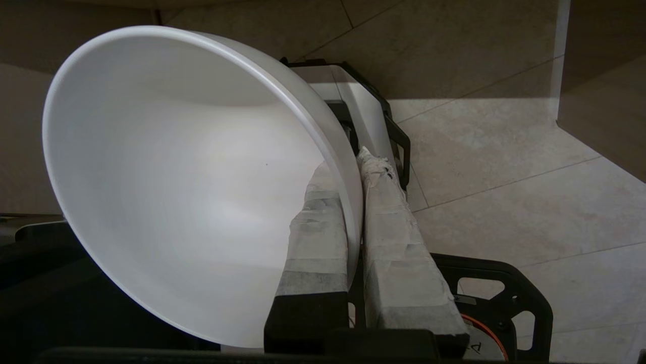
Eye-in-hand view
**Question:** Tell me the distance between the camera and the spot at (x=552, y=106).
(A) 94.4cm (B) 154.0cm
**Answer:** (A)

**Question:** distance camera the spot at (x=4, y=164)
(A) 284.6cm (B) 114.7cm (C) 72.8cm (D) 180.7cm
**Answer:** (C)

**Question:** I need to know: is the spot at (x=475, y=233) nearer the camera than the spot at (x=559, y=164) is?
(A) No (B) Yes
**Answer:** (A)

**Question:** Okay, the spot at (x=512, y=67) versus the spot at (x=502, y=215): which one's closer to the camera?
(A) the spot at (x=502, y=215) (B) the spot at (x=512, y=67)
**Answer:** (B)

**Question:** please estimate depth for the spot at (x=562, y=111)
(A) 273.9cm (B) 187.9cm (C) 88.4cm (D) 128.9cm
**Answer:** (C)

